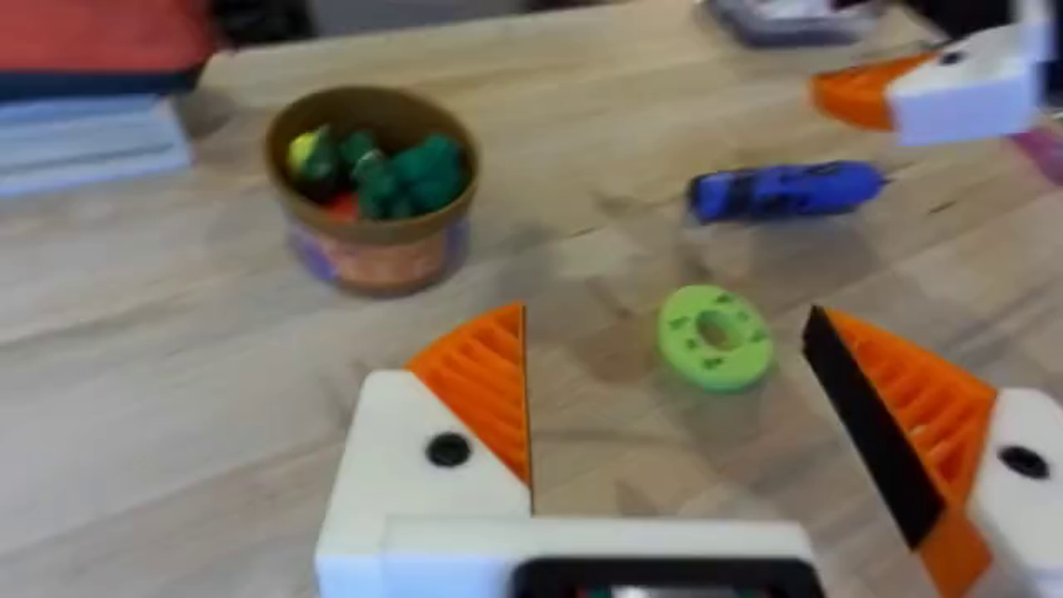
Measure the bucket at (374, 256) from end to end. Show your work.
Physical size ≈ 14.8 cm
Endpoints: (353, 290), (382, 88)
Apparent size = √((382 - 353)² + (290 - 88)²) = 204 px
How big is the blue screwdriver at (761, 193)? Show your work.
Physical size ≈ 18.9 cm
Endpoints: (688, 200), (888, 181)
Apparent size = √((888 - 688)² + (200 - 181)²) = 201 px
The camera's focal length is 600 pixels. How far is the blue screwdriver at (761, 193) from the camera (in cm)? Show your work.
Distance = focal length × physical size / apparent size = 600 × 18.9 / 201 = 56.4 cm
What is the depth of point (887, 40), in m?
0.840
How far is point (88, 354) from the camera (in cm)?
38.5
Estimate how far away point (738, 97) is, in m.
0.689
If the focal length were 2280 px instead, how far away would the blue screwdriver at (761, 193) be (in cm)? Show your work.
Distance = focal length × physical size / apparent size = 2280 × 18.9 / 201 = 214.4 cm
